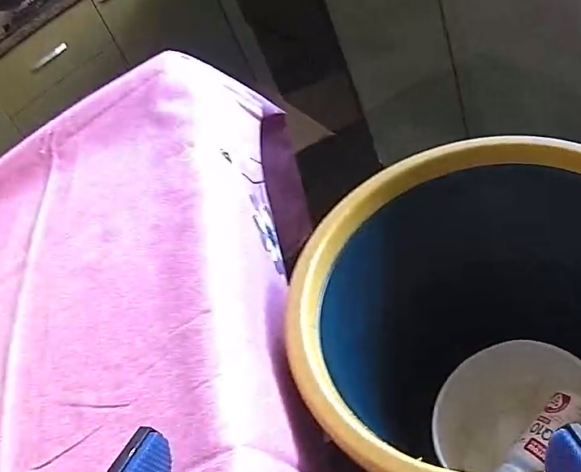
Operator: How far apart, point to point, are the surface at x=505, y=238 and the surface at x=416, y=122?
Robot: 0.687m.
Operator: In the actual world, the surface at x=303, y=118 is how far from the surface at x=199, y=13?
Robot: 0.582m.
Operator: Tell me the distance from the camera to the surface at x=318, y=92.
Robot: 1.398m.
Operator: I want to know how far the surface at x=303, y=118 is from the camera.
Robot: 1.633m.
Operator: Which would the camera see as farther away: the surface at x=459, y=444 or the surface at x=199, y=13?
Robot: The surface at x=199, y=13.
Operator: Range to the surface at x=505, y=238?
Robot: 0.325m.
Operator: Which of these two is further from the camera: the surface at x=416, y=122, the surface at x=161, y=62?
Robot: The surface at x=416, y=122.
